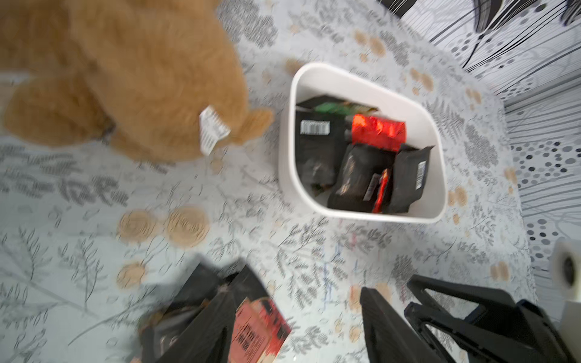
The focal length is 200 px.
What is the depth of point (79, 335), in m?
0.157
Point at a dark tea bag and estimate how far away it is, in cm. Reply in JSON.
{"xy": [412, 160], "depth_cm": 26.1}
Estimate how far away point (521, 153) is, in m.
0.595
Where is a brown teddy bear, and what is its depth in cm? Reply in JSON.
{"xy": [136, 63], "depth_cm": 10.4}
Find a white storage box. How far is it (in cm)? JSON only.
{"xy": [319, 78], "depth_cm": 24.2}
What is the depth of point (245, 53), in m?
0.266
